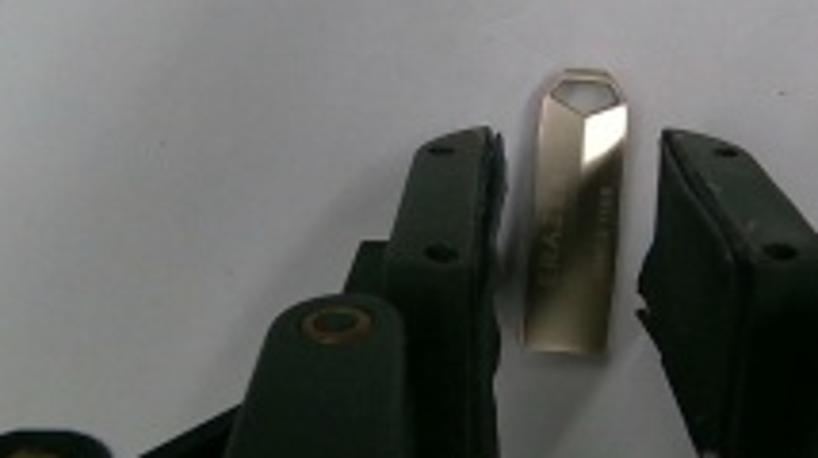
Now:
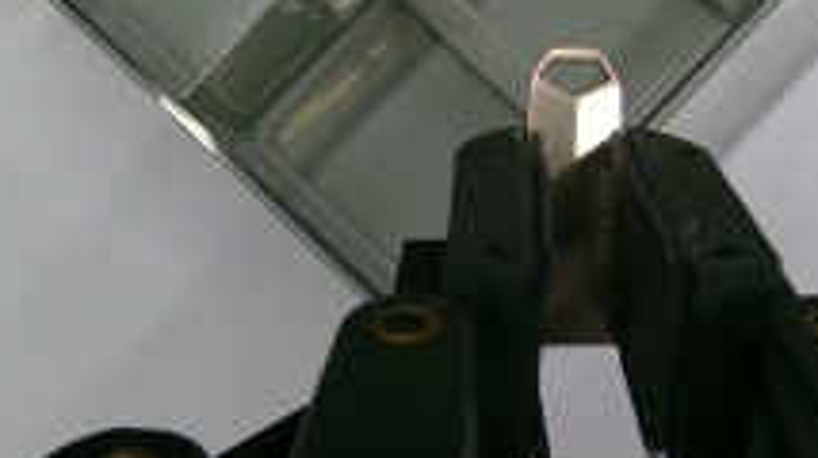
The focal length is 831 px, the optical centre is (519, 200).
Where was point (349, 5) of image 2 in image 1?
out of view
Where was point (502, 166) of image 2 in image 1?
on the gripper
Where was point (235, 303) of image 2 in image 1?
out of view
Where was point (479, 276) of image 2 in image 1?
on the gripper
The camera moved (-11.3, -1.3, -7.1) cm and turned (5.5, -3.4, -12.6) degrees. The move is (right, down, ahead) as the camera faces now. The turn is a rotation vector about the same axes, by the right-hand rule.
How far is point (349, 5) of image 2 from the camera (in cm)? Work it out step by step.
In image 1: out of view, so can't triangulate
Depth ≈ 17.7 cm
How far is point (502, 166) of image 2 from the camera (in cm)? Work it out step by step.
In image 1: it moves with the camera, so can't triangulate
Depth ≈ 9.3 cm
